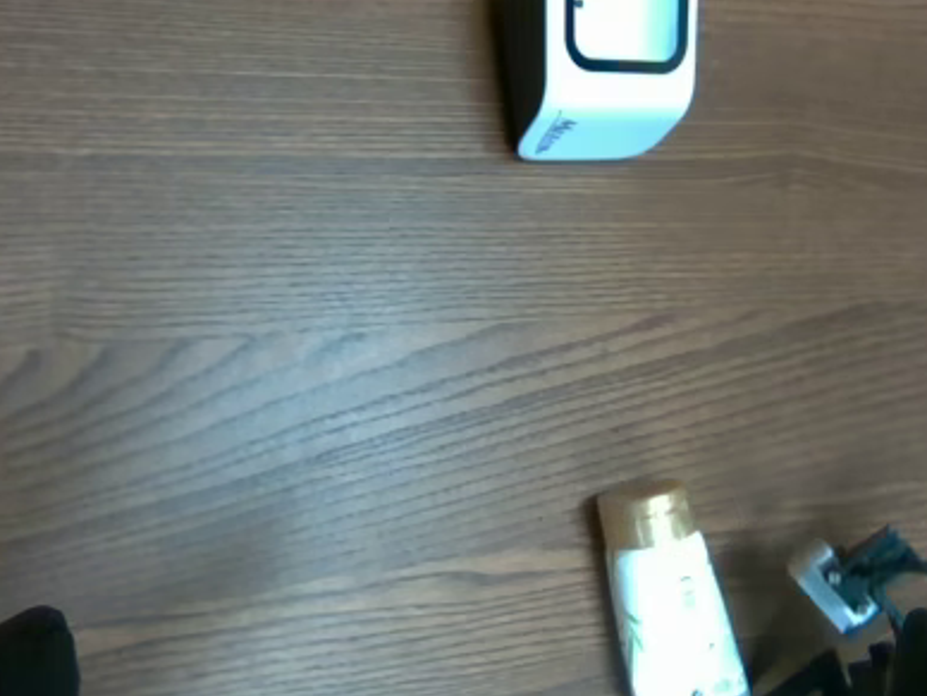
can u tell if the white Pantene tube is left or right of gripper With respect to the fingers, the white Pantene tube is located on the right.
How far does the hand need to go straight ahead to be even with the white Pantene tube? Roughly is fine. To be level with the white Pantene tube, the gripper must still advance 209mm.
